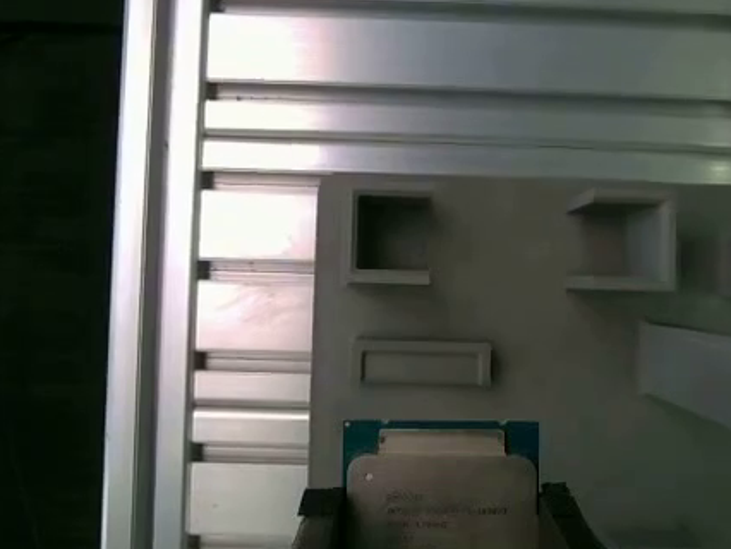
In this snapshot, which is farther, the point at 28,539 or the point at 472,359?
the point at 28,539

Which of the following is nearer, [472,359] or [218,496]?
[472,359]

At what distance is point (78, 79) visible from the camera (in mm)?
1160

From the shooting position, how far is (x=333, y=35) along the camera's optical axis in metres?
0.303

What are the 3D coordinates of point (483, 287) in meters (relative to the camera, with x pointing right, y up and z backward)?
(0.051, -0.005, -0.294)

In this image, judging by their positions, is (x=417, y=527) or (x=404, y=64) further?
(x=404, y=64)

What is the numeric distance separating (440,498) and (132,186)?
213mm

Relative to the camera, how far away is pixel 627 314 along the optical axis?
29.2cm

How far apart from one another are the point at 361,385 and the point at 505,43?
0.540 feet

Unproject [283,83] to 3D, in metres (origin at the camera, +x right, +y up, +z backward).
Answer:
(-0.036, 0.086, -0.305)

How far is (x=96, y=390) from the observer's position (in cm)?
115.6

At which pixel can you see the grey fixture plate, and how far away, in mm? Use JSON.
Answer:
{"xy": [591, 343], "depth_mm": 292}

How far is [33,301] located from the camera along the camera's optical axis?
1.162m

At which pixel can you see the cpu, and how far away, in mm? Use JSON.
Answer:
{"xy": [440, 532], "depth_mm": 151}

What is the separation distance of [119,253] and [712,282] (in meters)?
0.261

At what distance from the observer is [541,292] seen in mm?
293

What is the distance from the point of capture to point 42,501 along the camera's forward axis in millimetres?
1158

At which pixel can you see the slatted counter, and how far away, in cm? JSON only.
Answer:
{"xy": [539, 50], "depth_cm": 30.0}

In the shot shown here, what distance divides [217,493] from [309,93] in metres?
0.181

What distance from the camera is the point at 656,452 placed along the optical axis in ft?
0.957
